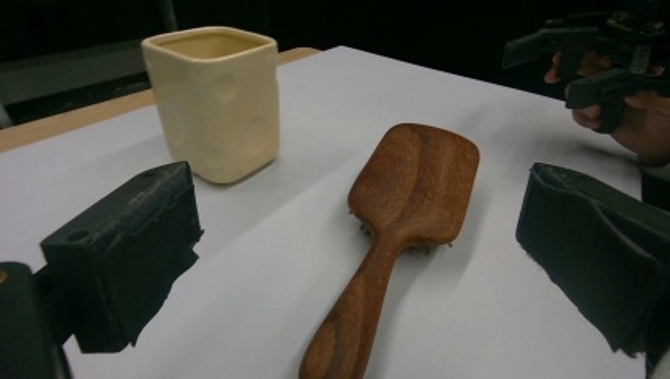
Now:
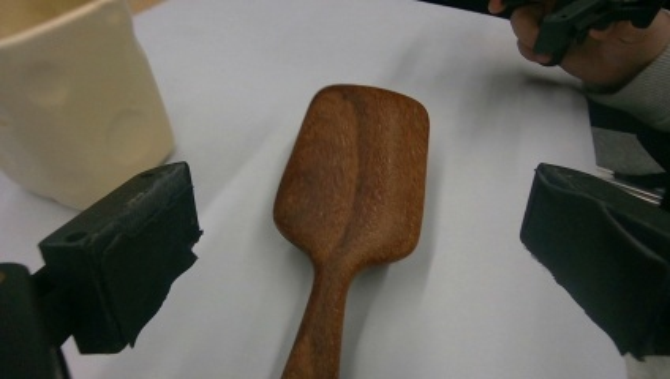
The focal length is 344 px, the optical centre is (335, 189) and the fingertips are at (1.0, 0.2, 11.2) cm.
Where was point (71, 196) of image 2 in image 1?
[208, 168]
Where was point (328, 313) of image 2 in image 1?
[380, 263]
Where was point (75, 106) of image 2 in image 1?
[234, 104]
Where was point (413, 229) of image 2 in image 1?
[455, 223]
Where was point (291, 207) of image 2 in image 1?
[362, 194]
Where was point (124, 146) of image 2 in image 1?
[251, 140]
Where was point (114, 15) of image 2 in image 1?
[270, 54]
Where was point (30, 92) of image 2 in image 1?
[215, 89]
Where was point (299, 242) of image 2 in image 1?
[365, 216]
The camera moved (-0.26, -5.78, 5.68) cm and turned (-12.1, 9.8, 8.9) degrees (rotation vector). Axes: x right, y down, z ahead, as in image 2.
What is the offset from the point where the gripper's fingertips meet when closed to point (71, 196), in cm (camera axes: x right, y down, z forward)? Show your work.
In image 1: (208, 168)
Lens distortion: small
Corrected for the turn = (208, 168) rotated by (12.1, -9.8, -8.9) degrees = (122, 116)
Shift in y = 116 - 196 = -80 px
Pixels from centre = 116 - 189 = -73 px
Depth = (focal length * move down - pixels from centre * move ahead) / shift = (344 * (-5.78) - (-73) * 5.68) / (-80) = (-1988.32 - (-414.64)) / (-80) = -1573.68 / (-80) = 19.7 cm
Right of the camera = (x - centre x) * depth / focal length = (71 - 335) * 19.7 / 344 = -15.1 cm
Down from the camera = (y - centre y) * depth / focal length = (196 - 189) * 19.7 / 344 = 0.4 cm
Offset = (right, down, depth) - fingertips = (-15.1, 0.4, 19.7) - (1.0, 0.2, 11.2) = (-16.1, 0.2, 8.5) cm
Would the fingertips close on that exact spot? no
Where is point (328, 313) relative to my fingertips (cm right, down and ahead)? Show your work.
In image 1: (380, 263)
Lens distortion: small
Corrected for the turn = (380, 263) rotated by (12.1, -9.8, -8.9) degrees = (326, 186)
Shift in y = 186 - 313 = -127 px
Pixels from centre = 186 - 189 = -3 px
Depth = (focal length * move down - pixels from centre * move ahead) / shift = (344 * (-5.78) - (-3) * 5.68) / (-127) = (-1988.32 - (-17.04)) / (-127) = -1971.28 / (-127) = 15.5 cm
Right of the camera = (x - centre x) * depth / focal length = (328 - 335) * 15.5 / 344 = -0.3 cm
Down from the camera = (y - centre y) * depth / focal length = (313 - 189) * 15.5 / 344 = 5.6 cm
Offset = (right, down, depth) - fingertips = (-0.3, 5.6, 15.5) - (1.0, 0.2, 11.2) = (-1.3, 5.4, 4.3) cm
Would the fingertips close on that exact spot? no
